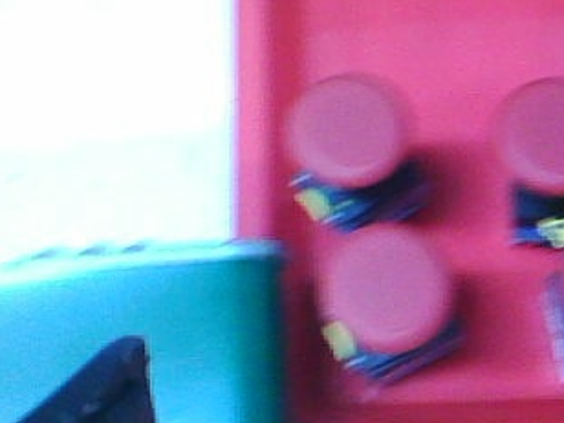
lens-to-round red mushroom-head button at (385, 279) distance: 10 inches
